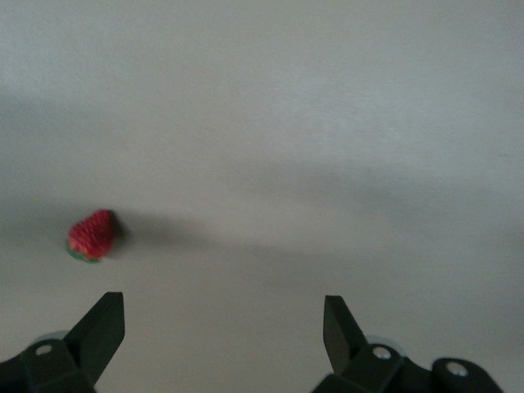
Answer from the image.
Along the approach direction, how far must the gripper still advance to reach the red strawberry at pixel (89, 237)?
7.2 cm
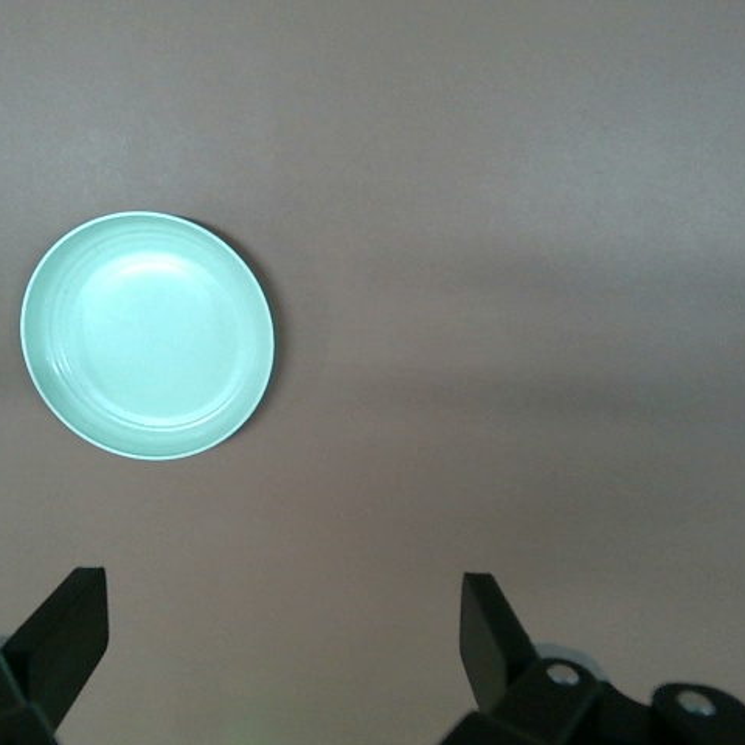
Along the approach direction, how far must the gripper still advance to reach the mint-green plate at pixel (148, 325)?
33.2 cm
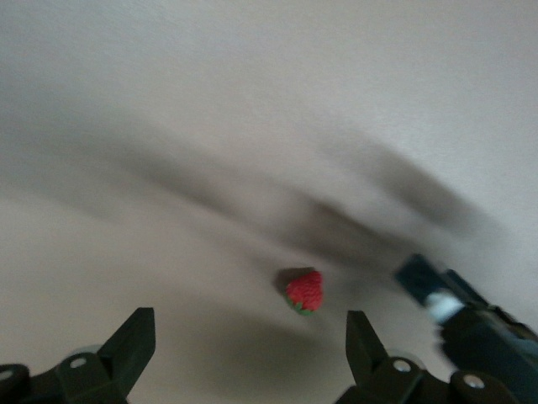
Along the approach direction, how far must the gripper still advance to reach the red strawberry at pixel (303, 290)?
10.6 cm
